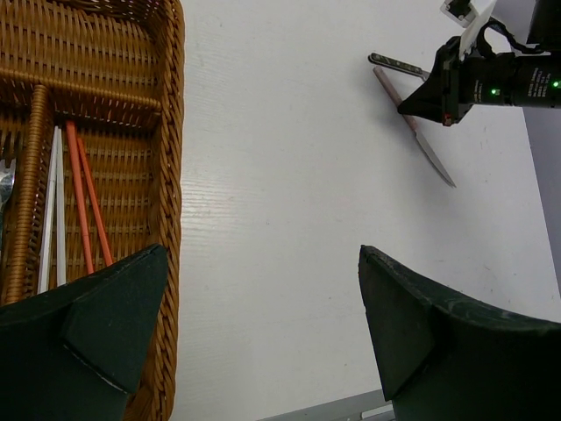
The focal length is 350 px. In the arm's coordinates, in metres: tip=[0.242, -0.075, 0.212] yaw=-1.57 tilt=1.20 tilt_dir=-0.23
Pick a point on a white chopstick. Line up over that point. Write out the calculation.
White chopstick: at (61, 227)
Going straight down, the gripper lands at: (158, 278)
Offset right in the image ≈ -0.084 m
Offset up in the image ≈ 0.037 m
Image right, in the arm's axes = (cos(yaw), sin(yaw)) = (cos(-1.57), sin(-1.57)) = (0.001, -1.000)
Image up, in the arm's axes = (-sin(yaw), cos(yaw)) = (1.000, 0.001)
Move = offset right × image right + offset up × image up = -0.084 × (0.001, -1.000) + 0.037 × (1.000, 0.001) = (0.037, 0.084) m
New position = tip + move = (0.242, -0.075) + (0.037, 0.084) = (0.279, 0.009) m
Distance to move = √(0.037² + 0.084²) = 0.092 m
Lined up already (within 0.02 m)? 0.092 ≥ 0.02, so no
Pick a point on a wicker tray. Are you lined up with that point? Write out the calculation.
Wicker tray: at (98, 63)
Going straight down, the gripper lands at: (158, 278)
Offset right in the image ≈ -0.077 m
Offset up in the image ≈ 0.196 m
Image right, in the arm's axes = (cos(yaw), sin(yaw)) = (cos(-1.57), sin(-1.57)) = (0.001, -1.000)
Image up, in the arm's axes = (-sin(yaw), cos(yaw)) = (1.000, 0.001)
Move = offset right × image right + offset up × image up = -0.077 × (0.001, -1.000) + 0.196 × (1.000, 0.001) = (0.196, 0.077) m
New position = tip + move = (0.242, -0.075) + (0.196, 0.077) = (0.438, 0.002) m
Distance to move = √(0.196² + 0.077²) = 0.211 m
Lined up (within 0.02 m)? 0.211 ≥ 0.02, so no
